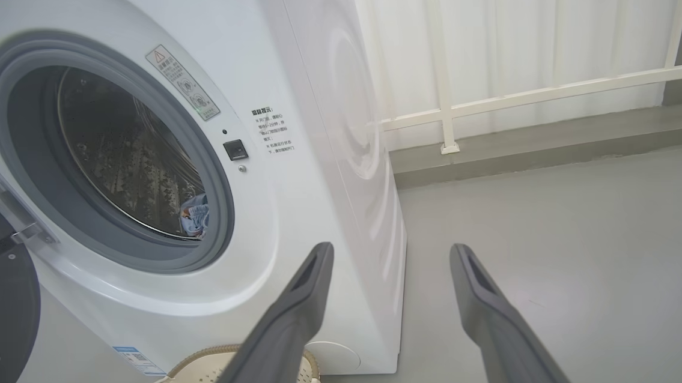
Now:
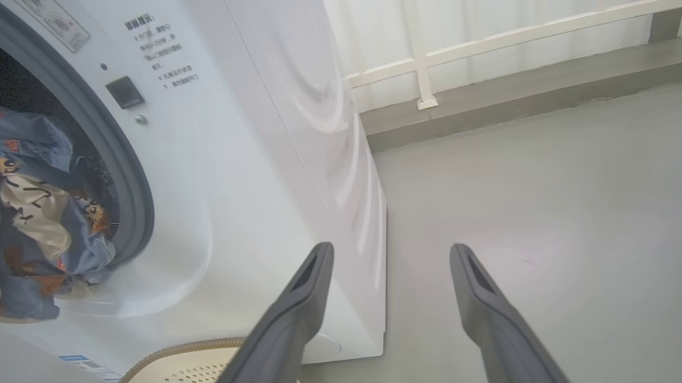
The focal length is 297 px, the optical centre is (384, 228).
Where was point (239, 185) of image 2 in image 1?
[305, 220]
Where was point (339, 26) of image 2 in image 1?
[377, 78]
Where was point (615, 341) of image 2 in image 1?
[606, 379]
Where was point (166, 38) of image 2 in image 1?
[277, 122]
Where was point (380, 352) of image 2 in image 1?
[393, 370]
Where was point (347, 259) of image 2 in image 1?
[375, 284]
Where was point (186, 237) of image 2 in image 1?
[253, 254]
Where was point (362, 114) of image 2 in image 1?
[390, 153]
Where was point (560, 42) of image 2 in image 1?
[576, 102]
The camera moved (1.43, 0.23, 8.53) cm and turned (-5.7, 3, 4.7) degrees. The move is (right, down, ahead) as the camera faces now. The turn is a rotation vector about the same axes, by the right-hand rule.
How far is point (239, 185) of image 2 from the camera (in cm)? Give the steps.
Match in image 1: (305, 220)
Lens distortion: small
Corrected for the turn = (305, 220) rotated by (5.7, -3, -4.7) degrees = (286, 197)
Disparity in x = 286 − 239 = 47 px
Pixels from centre = 286 − 384 = -98 px
Depth = (focal length × move right − pixels from centre × move ahead) / disparity = (297 × 1.43 − (-98) × 8.53) / 47 = (424.71 − (-835.94)) / 47 = 1260.65 / 47 = 26.8 cm
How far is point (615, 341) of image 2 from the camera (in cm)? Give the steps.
Match in image 1: (606, 379)
Lens distortion: small
Corrected for the turn = (606, 379) rotated by (5.7, -3, -4.7) degrees = (584, 323)
Disparity in x = 584 − 615 = -31 px
Pixels from centre = 584 − 384 = 200 px
Depth = (focal length × move right − pixels from centre × move ahead) / disparity = (297 × 1.43 − 200 × 8.53) / (-31) = (424.71 − 1706) / (-31) = -1281.29 / (-31) = 41.3 cm
